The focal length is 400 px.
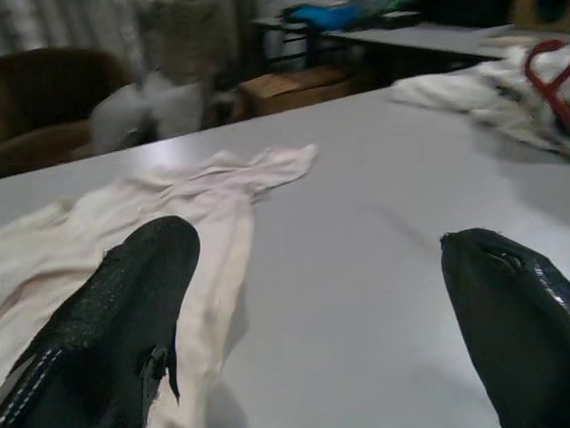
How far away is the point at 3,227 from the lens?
42.9 centimetres

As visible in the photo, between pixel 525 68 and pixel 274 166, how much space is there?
1.052 feet

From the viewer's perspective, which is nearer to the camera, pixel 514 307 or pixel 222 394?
pixel 514 307

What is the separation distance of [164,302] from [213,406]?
0.199m

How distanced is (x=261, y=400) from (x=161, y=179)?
1.045ft

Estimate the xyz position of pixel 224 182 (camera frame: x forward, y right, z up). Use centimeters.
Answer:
(47.4, -7.0, 3.6)

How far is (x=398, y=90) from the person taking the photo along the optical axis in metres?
0.734

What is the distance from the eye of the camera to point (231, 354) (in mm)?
284

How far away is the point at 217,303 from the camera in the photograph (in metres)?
0.303

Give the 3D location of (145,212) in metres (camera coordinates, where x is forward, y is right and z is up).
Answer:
(0.428, -0.147, 0.002)

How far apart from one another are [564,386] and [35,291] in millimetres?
282

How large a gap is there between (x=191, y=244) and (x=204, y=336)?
0.590 feet

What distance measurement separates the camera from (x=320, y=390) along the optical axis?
0.254 meters

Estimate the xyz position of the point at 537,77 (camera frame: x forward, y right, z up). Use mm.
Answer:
(447, 282, 152)

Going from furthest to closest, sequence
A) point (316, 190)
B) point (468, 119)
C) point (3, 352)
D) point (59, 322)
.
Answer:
point (468, 119), point (316, 190), point (3, 352), point (59, 322)

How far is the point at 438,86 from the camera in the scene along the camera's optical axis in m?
0.686

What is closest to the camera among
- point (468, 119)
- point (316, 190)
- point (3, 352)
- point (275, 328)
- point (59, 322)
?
point (59, 322)

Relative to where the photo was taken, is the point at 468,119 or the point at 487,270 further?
the point at 468,119

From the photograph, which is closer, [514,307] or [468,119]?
[514,307]

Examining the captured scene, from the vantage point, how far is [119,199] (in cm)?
45.8

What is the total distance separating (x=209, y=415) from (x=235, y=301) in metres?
0.087

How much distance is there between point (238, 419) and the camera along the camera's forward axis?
0.795 ft

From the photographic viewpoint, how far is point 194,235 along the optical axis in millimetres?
102
